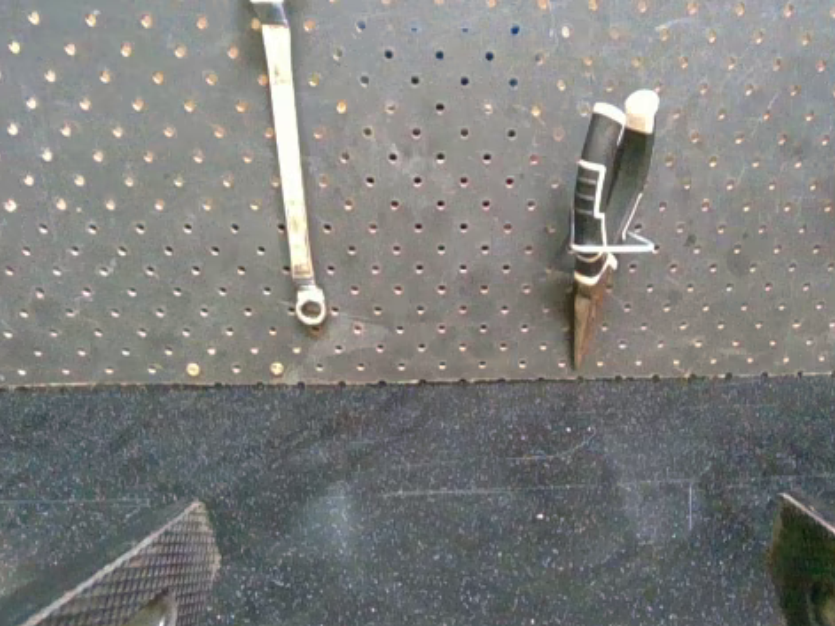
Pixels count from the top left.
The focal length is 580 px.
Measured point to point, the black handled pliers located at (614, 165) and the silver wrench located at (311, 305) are 20 cm apart.
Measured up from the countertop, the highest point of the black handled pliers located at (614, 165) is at 17 cm.
